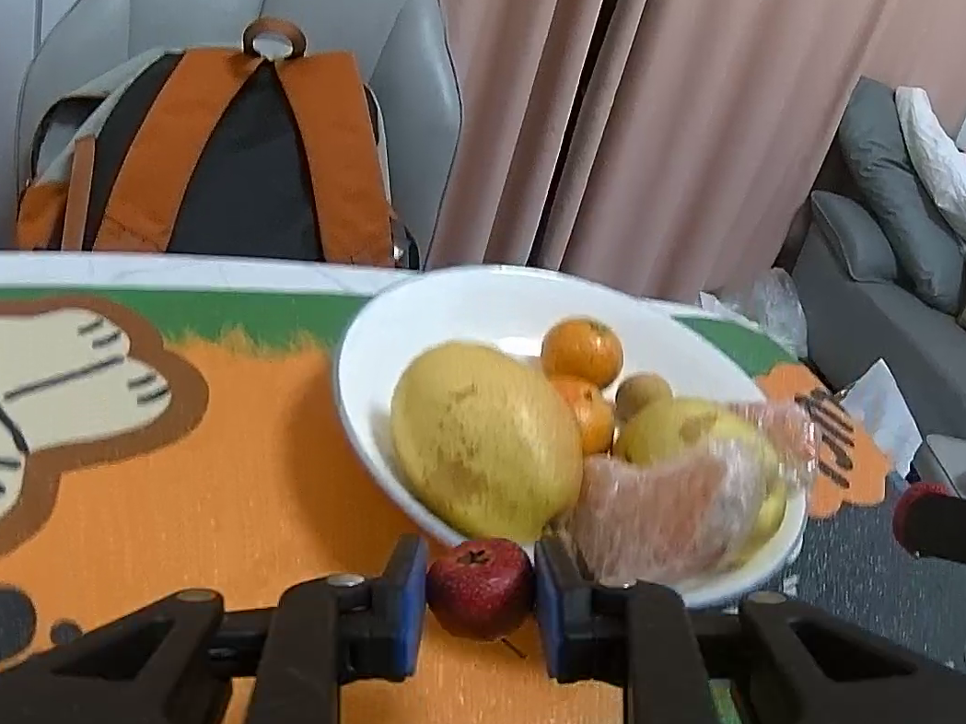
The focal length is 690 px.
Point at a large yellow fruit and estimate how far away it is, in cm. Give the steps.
Position in the image: (488, 445)
Edges: (413, 361), (553, 517)
Size in the image = sqrt((553 - 413)**2 + (517 - 361)**2) = 210 px
Actual size ~ 7.1 cm
Distance from the camera = focal length * actual size / size in the image = 690 * 7.1 / 210 = 23.3 cm
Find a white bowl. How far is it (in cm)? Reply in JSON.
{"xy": [508, 309], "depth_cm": 33.9}
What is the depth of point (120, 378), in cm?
27.3
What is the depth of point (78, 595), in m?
0.190
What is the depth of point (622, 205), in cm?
162.6
